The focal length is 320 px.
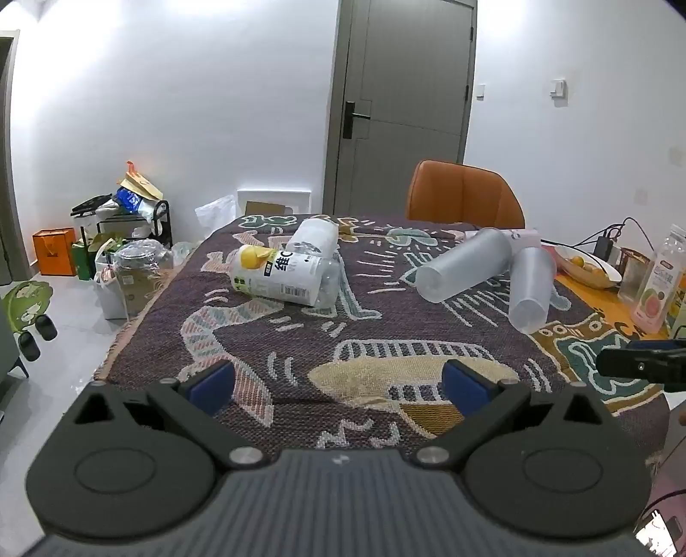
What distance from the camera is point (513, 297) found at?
378 millimetres

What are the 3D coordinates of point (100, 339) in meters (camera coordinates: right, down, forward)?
(-1.211, 0.268, 1.266)

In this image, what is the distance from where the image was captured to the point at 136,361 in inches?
10.54

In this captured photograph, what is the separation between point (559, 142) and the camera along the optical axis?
98.9cm

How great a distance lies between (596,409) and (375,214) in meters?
1.959

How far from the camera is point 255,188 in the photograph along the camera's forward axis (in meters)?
1.796

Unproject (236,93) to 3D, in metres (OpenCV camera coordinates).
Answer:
(-0.590, -1.106, 1.509)

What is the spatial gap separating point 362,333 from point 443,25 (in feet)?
6.773

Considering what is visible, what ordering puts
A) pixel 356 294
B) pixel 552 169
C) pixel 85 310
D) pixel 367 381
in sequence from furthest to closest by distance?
pixel 85 310, pixel 552 169, pixel 356 294, pixel 367 381

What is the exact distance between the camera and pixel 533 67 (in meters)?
1.031

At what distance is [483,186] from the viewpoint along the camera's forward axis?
100.8 cm

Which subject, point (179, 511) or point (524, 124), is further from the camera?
point (524, 124)

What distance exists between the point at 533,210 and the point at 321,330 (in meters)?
1.309

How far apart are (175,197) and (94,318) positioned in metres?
0.886

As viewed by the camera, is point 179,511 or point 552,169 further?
point 552,169

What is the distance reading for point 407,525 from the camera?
4.0cm

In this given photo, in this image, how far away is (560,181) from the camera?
40.50 inches

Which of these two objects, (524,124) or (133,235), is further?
(133,235)

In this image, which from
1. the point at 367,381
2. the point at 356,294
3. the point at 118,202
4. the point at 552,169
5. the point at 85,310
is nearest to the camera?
the point at 367,381

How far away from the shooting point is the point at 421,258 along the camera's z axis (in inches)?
22.09

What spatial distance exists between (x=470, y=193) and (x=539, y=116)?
0.630 m

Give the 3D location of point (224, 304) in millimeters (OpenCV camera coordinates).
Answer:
(-143, 22, 378)

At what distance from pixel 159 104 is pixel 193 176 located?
1.748ft
